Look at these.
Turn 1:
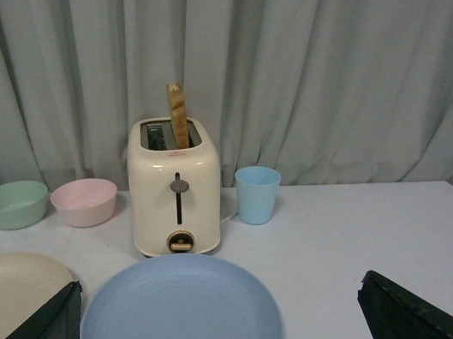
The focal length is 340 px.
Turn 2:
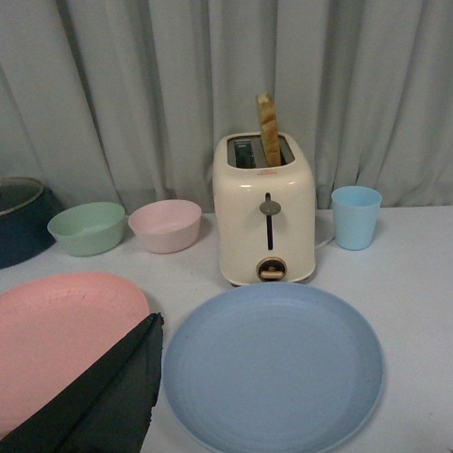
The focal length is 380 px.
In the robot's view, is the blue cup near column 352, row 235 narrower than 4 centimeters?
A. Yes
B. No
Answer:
B
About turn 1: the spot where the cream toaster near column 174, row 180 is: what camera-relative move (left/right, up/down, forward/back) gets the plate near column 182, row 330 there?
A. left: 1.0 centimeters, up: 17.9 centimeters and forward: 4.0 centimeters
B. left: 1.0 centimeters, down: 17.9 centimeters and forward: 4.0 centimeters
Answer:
A
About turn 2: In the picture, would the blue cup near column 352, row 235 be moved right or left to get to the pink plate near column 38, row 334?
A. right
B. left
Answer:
B
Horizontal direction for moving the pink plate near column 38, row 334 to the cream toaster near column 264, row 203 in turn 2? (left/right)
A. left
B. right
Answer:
B
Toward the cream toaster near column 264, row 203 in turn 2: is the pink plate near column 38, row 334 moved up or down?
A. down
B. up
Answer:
B
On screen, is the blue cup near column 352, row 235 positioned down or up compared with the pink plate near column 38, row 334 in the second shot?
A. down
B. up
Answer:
B
